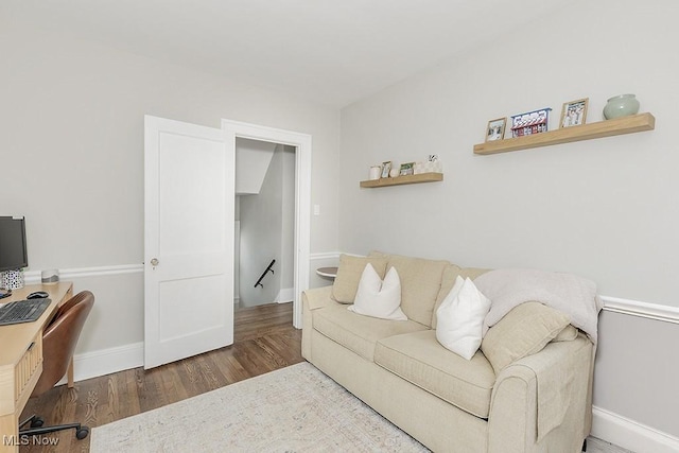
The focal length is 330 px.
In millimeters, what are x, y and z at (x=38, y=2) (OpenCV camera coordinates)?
(-1956, -1456, 2119)

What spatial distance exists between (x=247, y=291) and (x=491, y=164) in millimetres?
4774

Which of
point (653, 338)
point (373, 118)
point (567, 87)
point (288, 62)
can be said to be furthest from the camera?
point (373, 118)

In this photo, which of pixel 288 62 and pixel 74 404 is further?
pixel 288 62

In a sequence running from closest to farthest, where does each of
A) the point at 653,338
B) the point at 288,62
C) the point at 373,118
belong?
the point at 653,338 → the point at 288,62 → the point at 373,118

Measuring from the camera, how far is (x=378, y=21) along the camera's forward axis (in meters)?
2.28

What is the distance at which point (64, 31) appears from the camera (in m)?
2.45

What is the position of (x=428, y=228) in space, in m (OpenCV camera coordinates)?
(0.81, 0.02, 2.99)

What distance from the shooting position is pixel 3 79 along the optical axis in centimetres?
229

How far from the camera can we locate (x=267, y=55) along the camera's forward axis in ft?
9.10

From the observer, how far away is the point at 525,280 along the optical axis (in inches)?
75.6

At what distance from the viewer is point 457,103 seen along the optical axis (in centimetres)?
273

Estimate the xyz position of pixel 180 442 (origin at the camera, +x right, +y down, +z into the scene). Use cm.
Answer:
(-90, 123, 185)

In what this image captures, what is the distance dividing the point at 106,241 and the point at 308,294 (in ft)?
5.63

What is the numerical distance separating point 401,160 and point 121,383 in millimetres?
3060

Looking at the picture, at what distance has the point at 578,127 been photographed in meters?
1.90

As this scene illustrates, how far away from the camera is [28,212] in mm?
2373

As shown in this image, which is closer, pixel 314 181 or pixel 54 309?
pixel 54 309

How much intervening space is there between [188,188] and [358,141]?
6.30 ft

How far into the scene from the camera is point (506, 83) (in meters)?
2.41

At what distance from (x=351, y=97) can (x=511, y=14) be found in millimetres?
1818

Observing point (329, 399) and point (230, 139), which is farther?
point (230, 139)

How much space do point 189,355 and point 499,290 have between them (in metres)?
2.65
